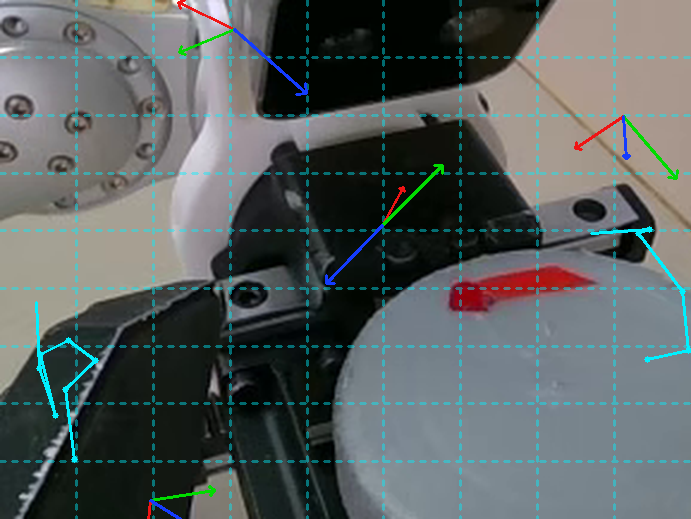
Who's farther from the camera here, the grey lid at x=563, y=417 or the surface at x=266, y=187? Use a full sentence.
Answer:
Given the grey lid at x=563, y=417 and the surface at x=266, y=187, the farther one from the lens is the surface at x=266, y=187.
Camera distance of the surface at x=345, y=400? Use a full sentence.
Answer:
Looking through the camera, the surface at x=345, y=400 is about 10.1 cm away.
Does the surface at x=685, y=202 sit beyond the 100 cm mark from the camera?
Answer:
No
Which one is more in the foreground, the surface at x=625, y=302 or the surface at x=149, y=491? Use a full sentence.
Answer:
Weighing the surface at x=625, y=302 against the surface at x=149, y=491 for camera distance, the nearer is the surface at x=149, y=491.
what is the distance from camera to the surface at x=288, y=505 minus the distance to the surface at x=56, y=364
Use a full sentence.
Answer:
Seen from the camera, the surface at x=288, y=505 lies further off than the surface at x=56, y=364 by about 5.2 cm.
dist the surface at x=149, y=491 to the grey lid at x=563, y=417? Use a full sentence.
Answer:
The 3D distance between the surface at x=149, y=491 and the grey lid at x=563, y=417 comes to 4.1 cm.
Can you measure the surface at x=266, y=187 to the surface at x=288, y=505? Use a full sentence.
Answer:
The estimated distance from the surface at x=288, y=505 to the surface at x=266, y=187 is 5.6 cm.
